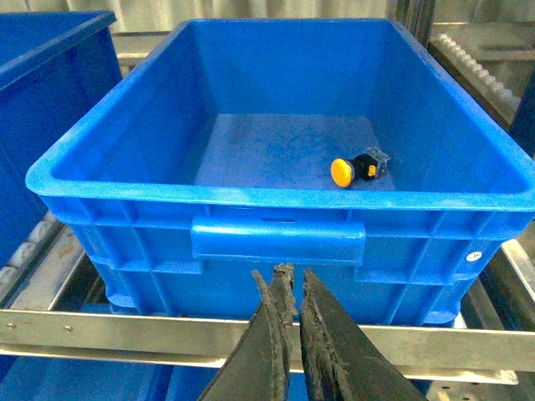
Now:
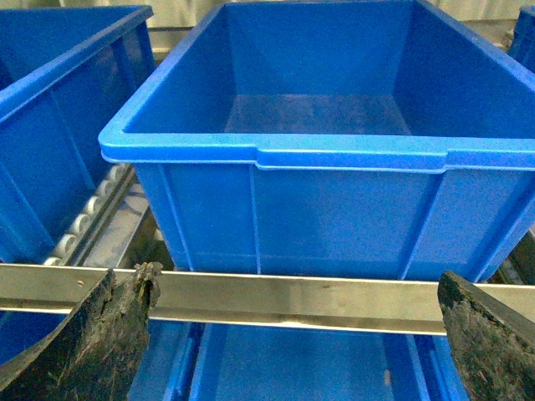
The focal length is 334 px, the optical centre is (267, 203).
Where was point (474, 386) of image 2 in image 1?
on the gripper
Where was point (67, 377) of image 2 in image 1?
on the gripper
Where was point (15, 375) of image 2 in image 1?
on the gripper
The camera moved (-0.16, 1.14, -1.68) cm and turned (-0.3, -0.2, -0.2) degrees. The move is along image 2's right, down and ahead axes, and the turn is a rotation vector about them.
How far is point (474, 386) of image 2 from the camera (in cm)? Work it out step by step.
Same point in image 1: it moves with the camera, so can't triangulate
Depth ≈ 8.4 cm
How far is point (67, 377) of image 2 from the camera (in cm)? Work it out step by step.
Same point in image 1: it moves with the camera, so can't triangulate
Depth ≈ 6.4 cm
